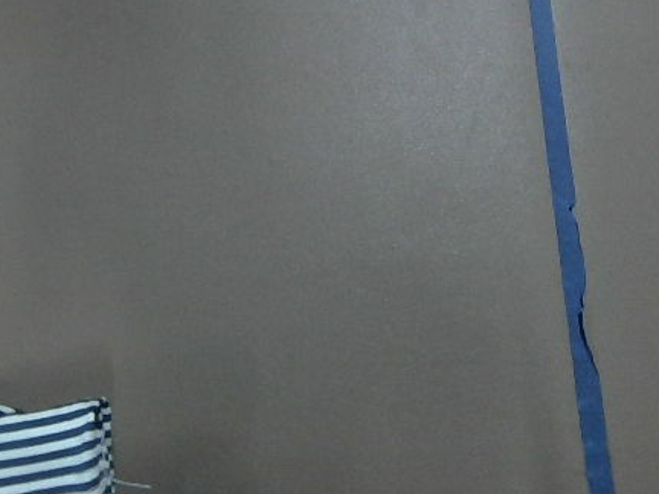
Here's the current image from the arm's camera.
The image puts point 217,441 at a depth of 29 cm.
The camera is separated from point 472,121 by 32 cm.
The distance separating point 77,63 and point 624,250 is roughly 26 cm.
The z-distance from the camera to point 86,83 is 33 cm.
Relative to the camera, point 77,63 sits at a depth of 33 cm.
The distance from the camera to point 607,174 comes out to 31 cm.
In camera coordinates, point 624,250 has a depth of 31 cm.
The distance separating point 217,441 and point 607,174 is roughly 20 cm.
